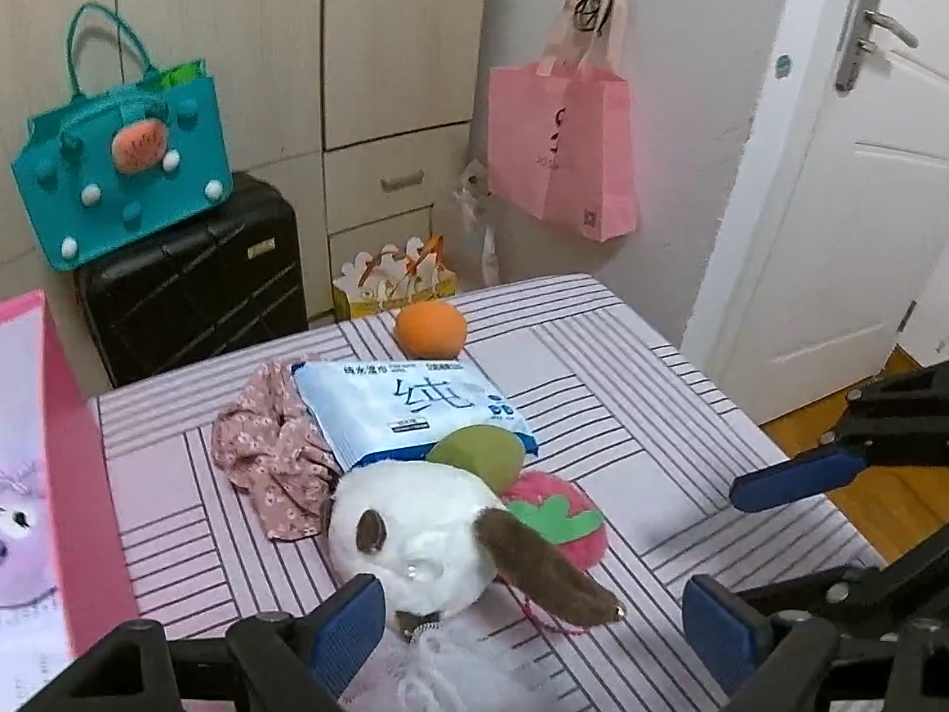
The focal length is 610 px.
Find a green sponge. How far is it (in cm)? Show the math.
Pixel: (478, 450)
Edge pixels: (446, 436), (521, 470)
Span in the image = sqrt((521 - 446)**2 + (470 - 436)**2) = 82 px
True span ~ 4.2 cm
Distance = focal length * true span / span in the image = 610 * 4.2 / 82 = 31.2 cm
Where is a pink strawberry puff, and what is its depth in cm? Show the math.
Pixel: (561, 519)
Edge pixels: (518, 477), (605, 550)
Span in the image = sqrt((605 - 518)**2 + (550 - 477)**2) = 114 px
True span ~ 5.7 cm
Distance = focal length * true span / span in the image = 610 * 5.7 / 114 = 30.5 cm
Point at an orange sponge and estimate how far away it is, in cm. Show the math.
Pixel: (429, 329)
Edge pixels: (393, 329), (467, 329)
Span in the image = 467 - 393 = 74 px
True span ~ 5.1 cm
Distance = focal length * true span / span in the image = 610 * 5.1 / 74 = 42.0 cm
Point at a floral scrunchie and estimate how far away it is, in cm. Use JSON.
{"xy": [266, 454], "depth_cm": 28.8}
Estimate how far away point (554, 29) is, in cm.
86.1
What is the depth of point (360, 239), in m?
1.208
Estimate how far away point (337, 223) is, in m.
1.144
